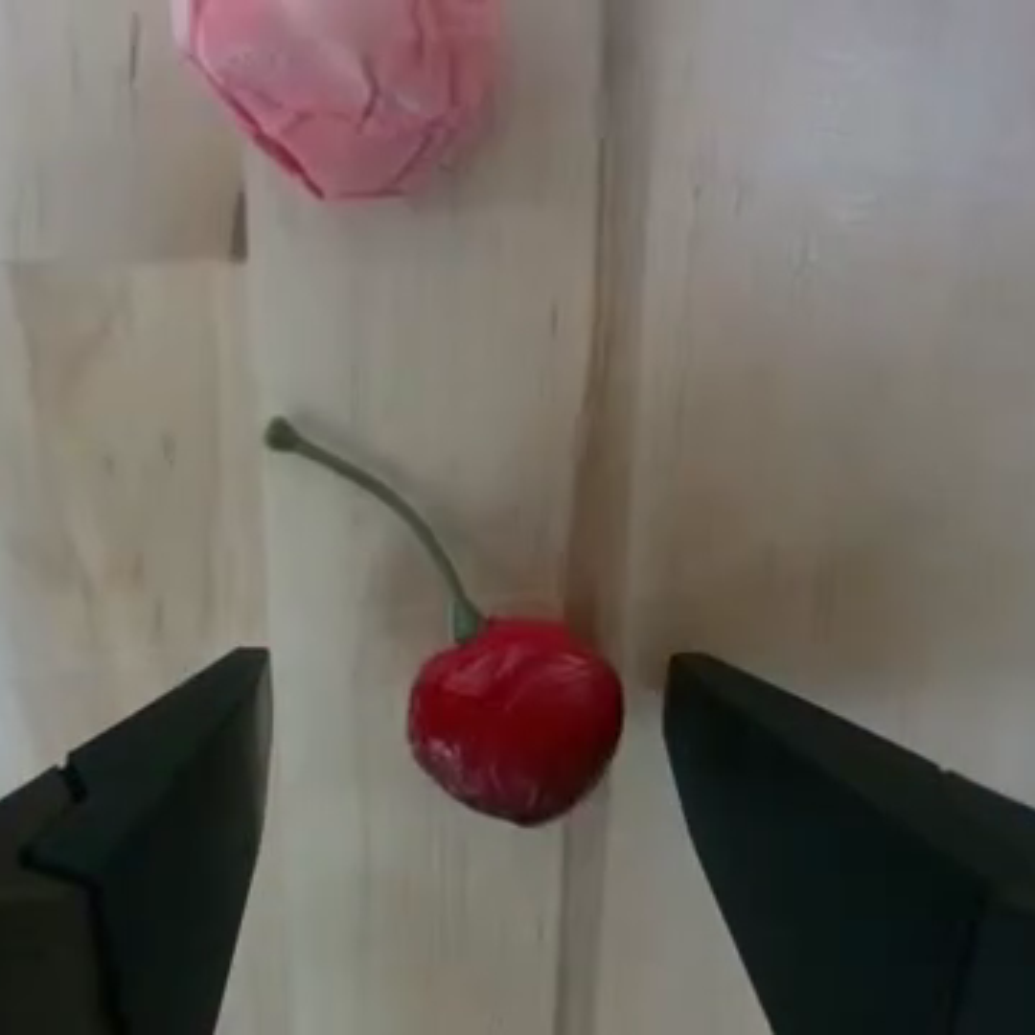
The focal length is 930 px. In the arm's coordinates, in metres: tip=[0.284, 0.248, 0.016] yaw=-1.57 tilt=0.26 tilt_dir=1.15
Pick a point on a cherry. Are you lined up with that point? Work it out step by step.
Cherry: at (516, 717)
Going straight down, the gripper lands at: (473, 688)
Offset right in the image ~ 0.005 m
Offset up in the image ~ 0.000 m
Image right, in the arm's axes = (cos(yaw), sin(yaw)) = (cos(-1.57), sin(-1.57)) = (0.001, -1.000)
Image up, in the arm's axes = (-sin(yaw), cos(yaw)) = (1.000, 0.001)
Move = offset right * image right + offset up * image up = 0.005 * (0.001, -1.000) + 0.000 * (1.000, 0.001) = (0.000, -0.005) m
New position = tip + move = (0.284, 0.248) + (0.000, -0.005) = (0.284, 0.243) m
Distance to move = sqrt(0.000**2 + (-0.005)**2) = 0.005 m
Lined up (within 0.02 m)? 0.005 < 0.02, so yes
